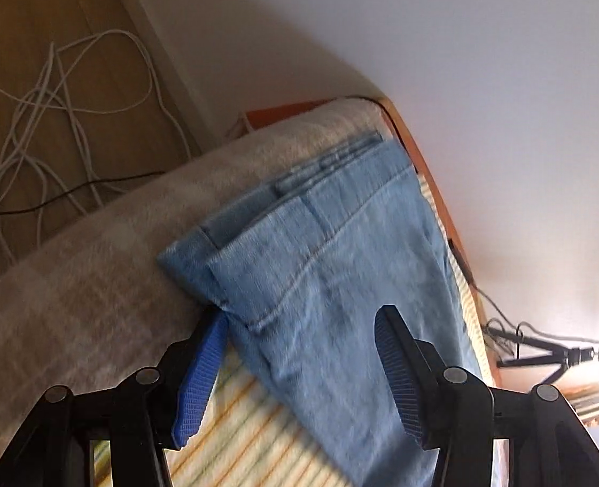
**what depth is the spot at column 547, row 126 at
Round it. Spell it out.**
twenty-eight centimetres

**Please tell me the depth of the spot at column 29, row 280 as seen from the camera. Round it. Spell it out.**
eight centimetres

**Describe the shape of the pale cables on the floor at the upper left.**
They are long and thin, lying in loose, tangled loops.

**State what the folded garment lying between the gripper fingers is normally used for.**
It is normally worn as clothing.

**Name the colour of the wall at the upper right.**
The wall is white or pale grey.

